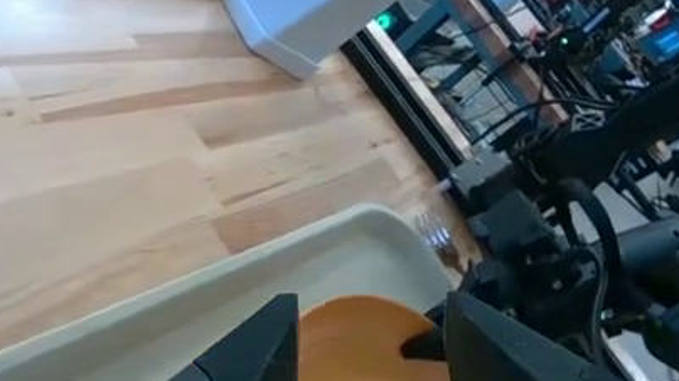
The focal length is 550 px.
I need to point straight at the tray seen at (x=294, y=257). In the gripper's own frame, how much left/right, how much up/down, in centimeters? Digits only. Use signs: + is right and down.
[-3.6, 10.1]
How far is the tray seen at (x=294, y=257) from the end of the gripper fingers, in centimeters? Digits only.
29.0
